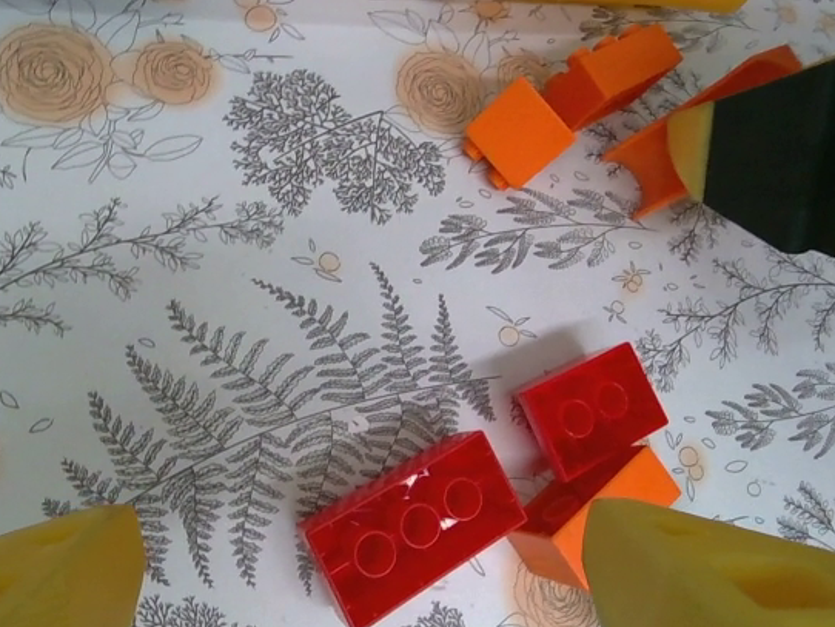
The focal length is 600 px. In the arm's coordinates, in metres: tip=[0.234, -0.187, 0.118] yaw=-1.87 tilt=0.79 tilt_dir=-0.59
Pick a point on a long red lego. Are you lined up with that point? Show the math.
Long red lego: at (416, 523)
Spot straight below the gripper: (270, 509)
Error right in the picture ≈ 0.041 m
Error up in the picture ≈ -0.004 m
Picture right, in the arm's axes = (cos(yaw), sin(yaw)) = (cos(-1.87), sin(-1.87)) = (-0.295, -0.956)
Picture up, in the arm's axes = (-sin(yaw), cos(yaw)) = (0.956, -0.295)
Move = error right × picture right + error up × picture up = 0.041 × (-0.295, -0.956) + (-0.004) × (0.956, -0.295) = (-0.016, -0.038) m
Goal = tip + move = (0.234, -0.187) + (-0.016, -0.038) = (0.218, -0.225) m
Distance to move = √((-0.016)² + (-0.038)²) = 0.041 m
Lined up (within 0.02 m)? 0.041 ≥ 0.02, so no
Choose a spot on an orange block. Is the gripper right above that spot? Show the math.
Orange block: at (547, 543)
Spot straight below the gripper: (270, 509)
Error right in the picture ≈ 0.081 m
Error up in the picture ≈ -0.011 m
Picture right, in the arm's axes = (cos(yaw), sin(yaw)) = (cos(-1.87), sin(-1.87)) = (-0.295, -0.956)
Picture up, in the arm's axes = (-sin(yaw), cos(yaw)) = (0.956, -0.295)
Move = error right × picture right + error up × picture up = 0.081 × (-0.295, -0.956) + (-0.011) × (0.956, -0.295) = (-0.034, -0.074) m
Goal = tip + move = (0.234, -0.187) + (-0.034, -0.074) = (0.200, -0.261) m
Distance to move = √((-0.034)² + (-0.074)²) = 0.081 m
Lined up (within 0.02 m)? 0.081 ≥ 0.02, so no
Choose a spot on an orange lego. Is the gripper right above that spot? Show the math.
Orange lego: at (519, 134)
Spot straight below the gripper: (270, 509)
Error right in the picture ≈ 0.086 m
Error up in the picture ≈ 0.132 m
Picture right, in the arm's axes = (cos(yaw), sin(yaw)) = (cos(-1.87), sin(-1.87)) = (-0.295, -0.956)
Picture up, in the arm's axes = (-sin(yaw), cos(yaw)) = (0.956, -0.295)
Move = error right × picture right + error up × picture up = 0.086 × (-0.295, -0.956) + 0.132 × (0.956, -0.295) = (0.101, -0.121) m
Goal = tip + move = (0.234, -0.187) + (0.101, -0.121) = (0.335, -0.308) m
Distance to move = √(0.101² + (-0.121)²) = 0.158 m
Lined up (within 0.02 m)? 0.158 ≥ 0.02, so no
